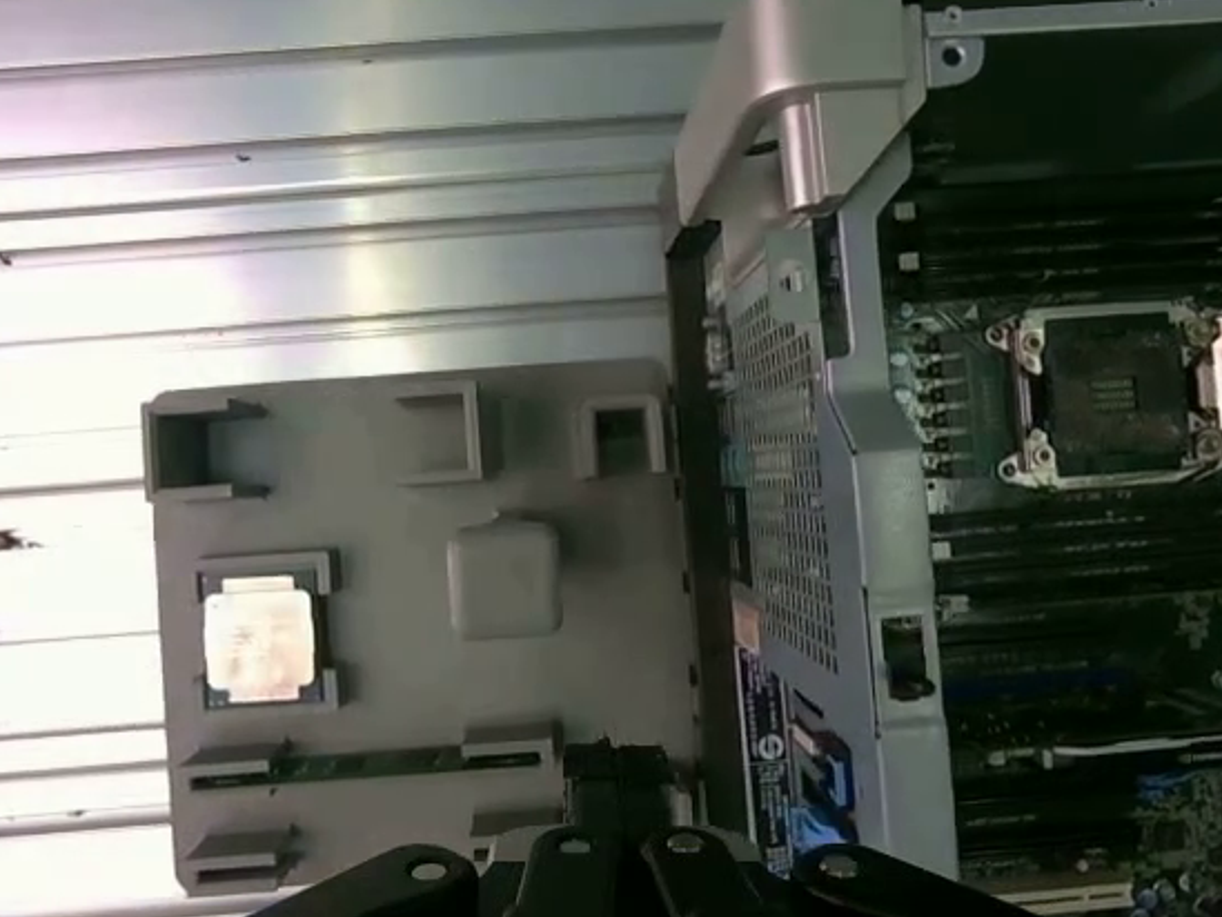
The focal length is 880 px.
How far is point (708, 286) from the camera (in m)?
0.356
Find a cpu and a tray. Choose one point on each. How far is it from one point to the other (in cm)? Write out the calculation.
Cpu: pixel (263, 642), depth ~ 35.0 cm
Tray: pixel (388, 659), depth ~ 36.5 cm
Difference across the image ~ 4.8 cm
Depth difference = 36.5 - 35.0 = 1.5 cm
Distance = sqrt(difference across the image**2 + depth difference**2) = sqrt(4.8**2 + 1.5**2) = 5.0 cm
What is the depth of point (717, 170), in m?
0.270
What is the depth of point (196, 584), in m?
0.353
